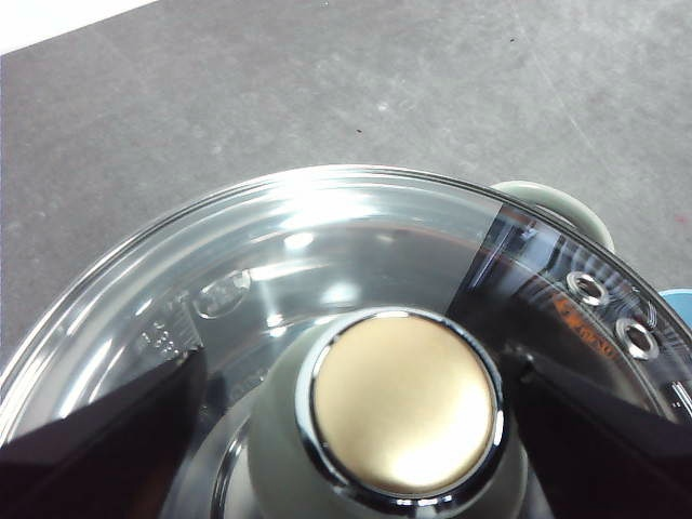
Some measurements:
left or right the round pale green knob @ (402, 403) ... right
